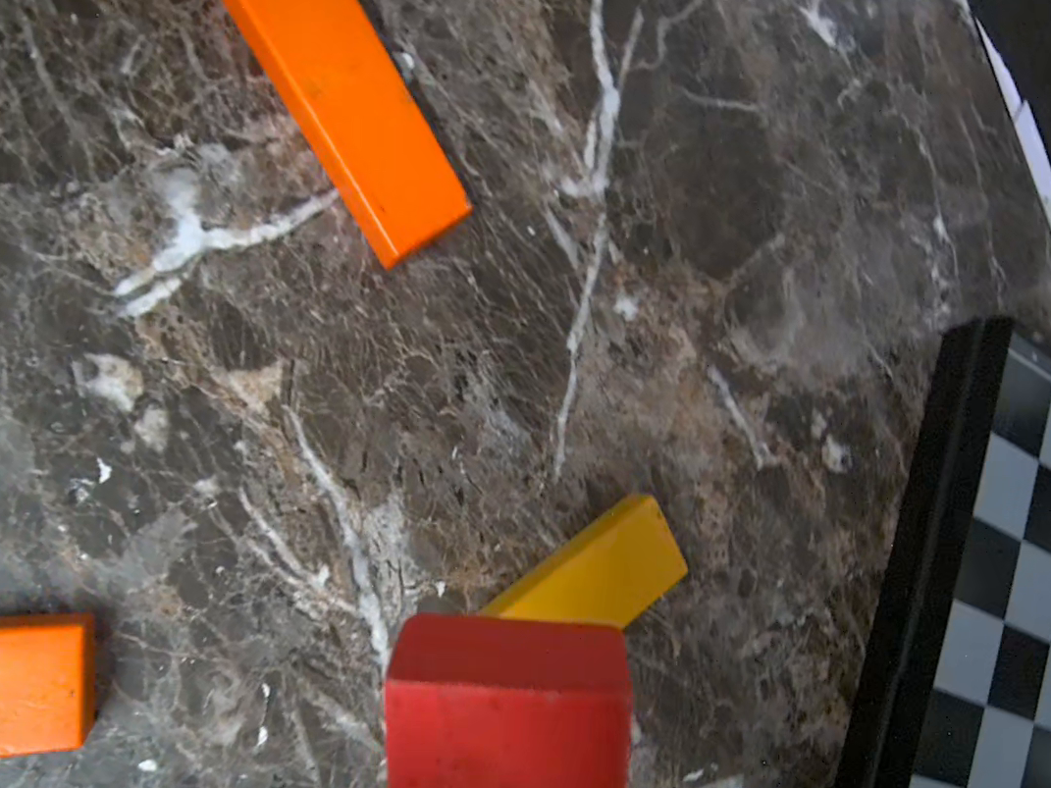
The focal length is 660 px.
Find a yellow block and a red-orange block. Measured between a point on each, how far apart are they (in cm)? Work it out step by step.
Yellow block: at (620, 565), depth ~ 21.5 cm
Red-orange block: at (509, 696), depth ~ 7.6 cm
Offset across the image ~ 4.1 cm
Depth offset = 21.5 - 7.6 = 13.9 cm
Distance = sqrt(offset across the image**2 + depth offset**2) = sqrt(4.1**2 + 13.9**2) = 14.5 cm
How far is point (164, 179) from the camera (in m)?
0.18
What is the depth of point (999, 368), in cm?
26.3
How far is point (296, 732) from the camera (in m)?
0.19
